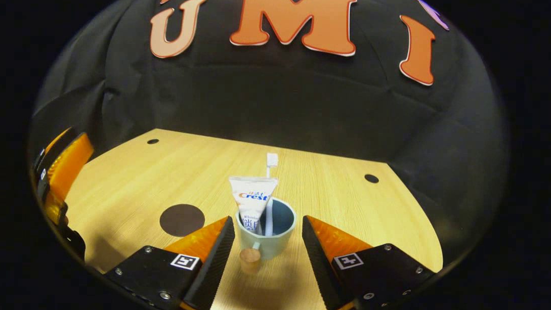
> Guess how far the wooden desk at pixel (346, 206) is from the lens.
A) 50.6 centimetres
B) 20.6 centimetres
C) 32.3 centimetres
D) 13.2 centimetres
C)
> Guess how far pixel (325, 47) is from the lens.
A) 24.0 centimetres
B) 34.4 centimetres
B)
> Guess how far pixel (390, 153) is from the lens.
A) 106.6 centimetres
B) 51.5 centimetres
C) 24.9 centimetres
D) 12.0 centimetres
B)
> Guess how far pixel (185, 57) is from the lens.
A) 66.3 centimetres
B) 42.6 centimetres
B)
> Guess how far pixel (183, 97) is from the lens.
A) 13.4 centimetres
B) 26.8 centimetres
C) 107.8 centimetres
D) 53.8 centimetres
D)
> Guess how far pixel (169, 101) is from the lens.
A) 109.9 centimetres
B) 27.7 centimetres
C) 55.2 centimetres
C)
